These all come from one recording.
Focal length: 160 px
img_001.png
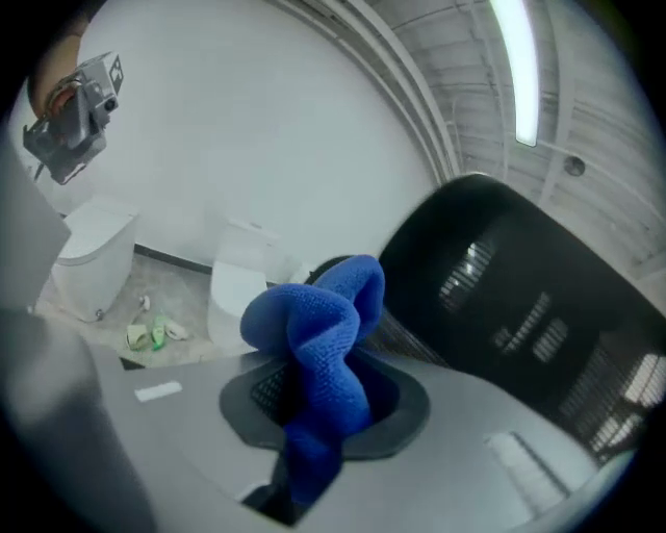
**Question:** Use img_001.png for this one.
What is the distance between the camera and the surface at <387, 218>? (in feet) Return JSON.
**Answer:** {"estimate_ft": 6.9}

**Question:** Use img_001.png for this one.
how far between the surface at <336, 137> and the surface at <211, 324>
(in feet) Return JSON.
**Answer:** {"estimate_ft": 6.0}

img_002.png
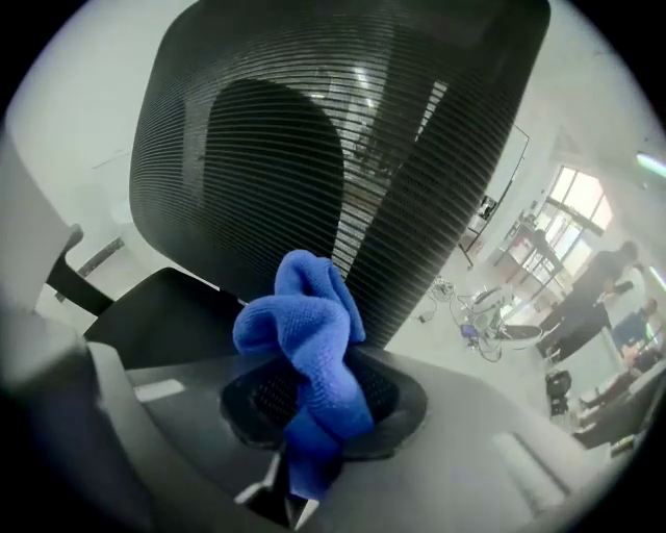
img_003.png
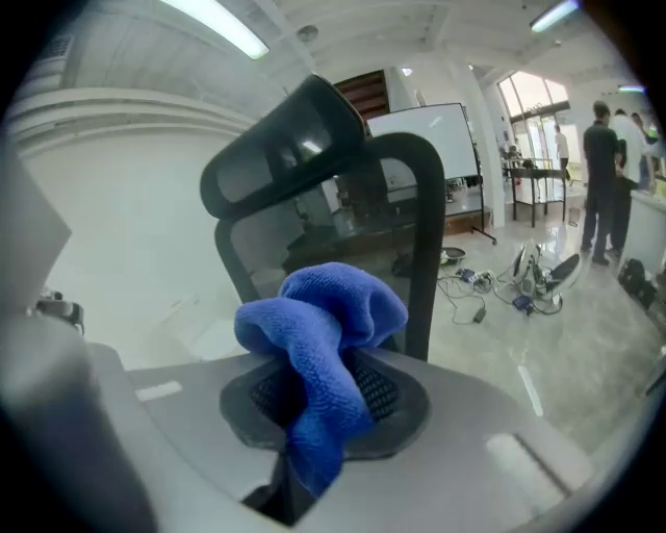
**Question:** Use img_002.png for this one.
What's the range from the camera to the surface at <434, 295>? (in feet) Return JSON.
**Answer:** {"estimate_ft": 3.6}

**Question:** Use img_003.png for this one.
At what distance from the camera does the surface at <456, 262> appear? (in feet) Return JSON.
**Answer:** {"estimate_ft": 4.6}

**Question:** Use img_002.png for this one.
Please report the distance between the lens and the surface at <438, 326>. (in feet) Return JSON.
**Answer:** {"estimate_ft": 3.0}

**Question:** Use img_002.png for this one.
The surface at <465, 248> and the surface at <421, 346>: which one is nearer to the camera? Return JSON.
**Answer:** {"estimate": "surface at <421, 346>"}

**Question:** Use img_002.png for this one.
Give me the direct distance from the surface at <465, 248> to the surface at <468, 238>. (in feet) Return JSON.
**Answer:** {"estimate_ft": 0.5}

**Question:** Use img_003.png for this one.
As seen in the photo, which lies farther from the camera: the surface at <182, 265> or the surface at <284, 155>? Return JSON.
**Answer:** {"estimate": "surface at <182, 265>"}

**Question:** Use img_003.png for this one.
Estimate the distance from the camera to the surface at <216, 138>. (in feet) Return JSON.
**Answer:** {"estimate_ft": 5.6}

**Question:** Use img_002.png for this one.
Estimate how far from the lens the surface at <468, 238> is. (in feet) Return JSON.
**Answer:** {"estimate_ft": 5.9}

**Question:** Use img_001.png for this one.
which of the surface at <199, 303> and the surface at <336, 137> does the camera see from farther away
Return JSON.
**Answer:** {"estimate": "surface at <336, 137>"}

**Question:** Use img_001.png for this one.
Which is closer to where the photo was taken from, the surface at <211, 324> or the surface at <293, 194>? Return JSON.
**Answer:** {"estimate": "surface at <211, 324>"}

